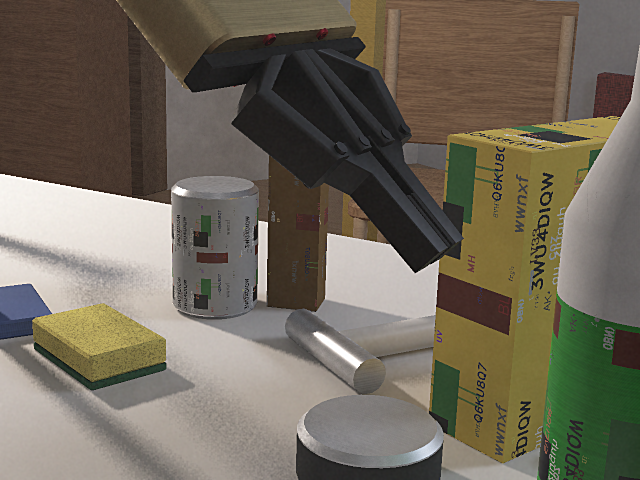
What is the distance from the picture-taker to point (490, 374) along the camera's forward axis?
0.571 metres

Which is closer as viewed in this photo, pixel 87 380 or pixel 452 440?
pixel 452 440

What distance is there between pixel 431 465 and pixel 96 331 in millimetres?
290

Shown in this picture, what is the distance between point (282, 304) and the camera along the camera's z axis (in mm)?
827

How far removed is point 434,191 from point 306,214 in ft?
3.942

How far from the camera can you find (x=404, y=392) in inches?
26.34

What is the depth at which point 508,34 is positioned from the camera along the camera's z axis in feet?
6.807

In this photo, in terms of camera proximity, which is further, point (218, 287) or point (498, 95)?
point (498, 95)

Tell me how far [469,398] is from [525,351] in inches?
2.01

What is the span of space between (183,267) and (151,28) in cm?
48.8

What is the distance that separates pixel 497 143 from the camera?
1.784ft

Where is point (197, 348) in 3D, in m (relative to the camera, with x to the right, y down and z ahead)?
(-0.096, 0.085, 0.735)

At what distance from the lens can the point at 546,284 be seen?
55.9 centimetres

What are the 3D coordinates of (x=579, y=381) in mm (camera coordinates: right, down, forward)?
(112, 61, 405)

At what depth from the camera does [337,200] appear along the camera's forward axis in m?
3.852

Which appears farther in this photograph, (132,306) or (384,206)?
(132,306)

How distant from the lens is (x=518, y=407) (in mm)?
570
